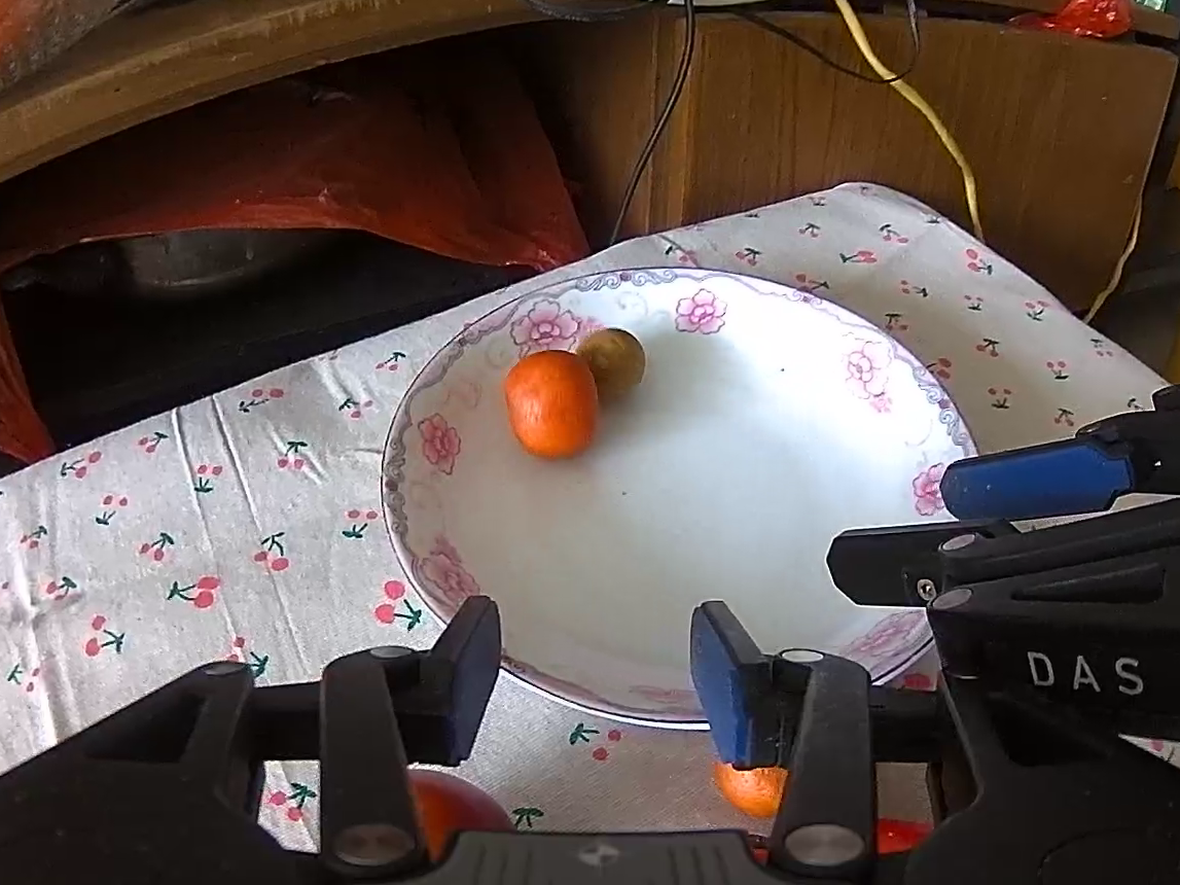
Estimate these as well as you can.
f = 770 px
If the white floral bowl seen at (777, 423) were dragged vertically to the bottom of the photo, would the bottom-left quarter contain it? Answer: no
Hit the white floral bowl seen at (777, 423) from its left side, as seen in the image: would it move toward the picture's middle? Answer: no
